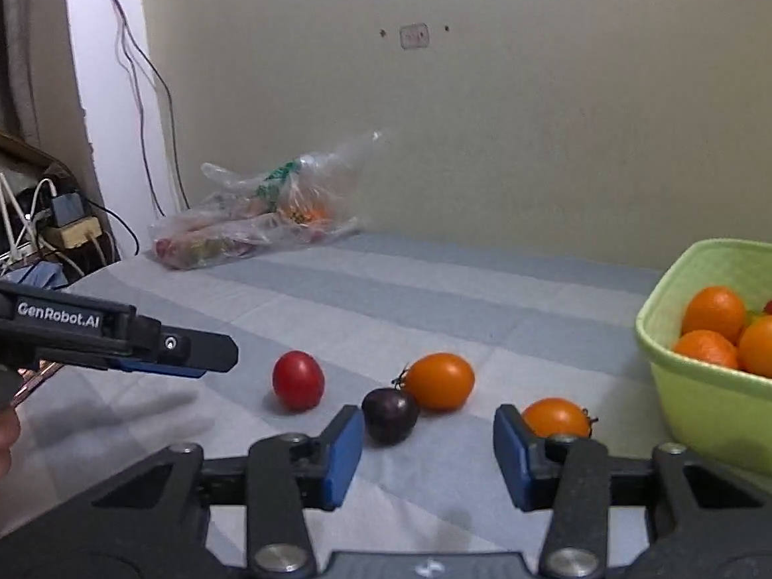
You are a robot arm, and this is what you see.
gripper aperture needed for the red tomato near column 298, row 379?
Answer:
3.0 centimetres
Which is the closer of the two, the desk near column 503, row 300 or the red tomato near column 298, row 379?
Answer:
the red tomato
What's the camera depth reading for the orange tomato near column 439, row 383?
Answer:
24.4 centimetres
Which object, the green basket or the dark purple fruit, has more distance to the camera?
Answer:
the dark purple fruit
